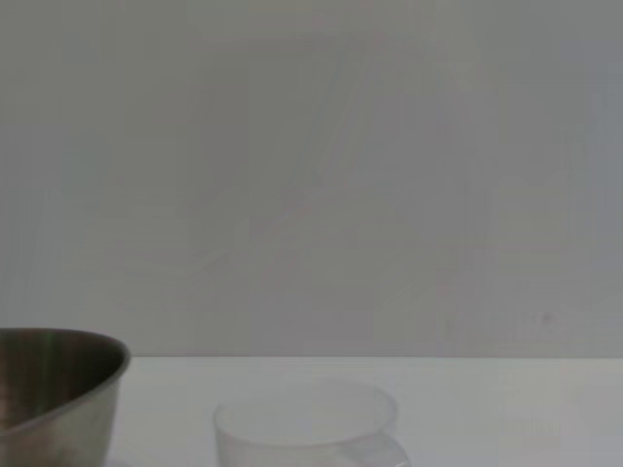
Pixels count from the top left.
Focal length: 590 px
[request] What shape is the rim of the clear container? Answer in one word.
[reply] Round
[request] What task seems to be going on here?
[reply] It may be handling or pouring between a metal container and a clear cup, but the photo doesn't make the task certain.
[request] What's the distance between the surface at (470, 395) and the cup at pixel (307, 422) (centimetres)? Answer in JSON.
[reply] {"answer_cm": 13.6}
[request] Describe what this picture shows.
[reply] A shiny metal container, partly cut off at the left edge, and a clear, see-through cup stand on a white surface in front of a plain grey wall.
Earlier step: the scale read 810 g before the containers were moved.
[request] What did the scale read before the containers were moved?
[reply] The scale read 810 g.
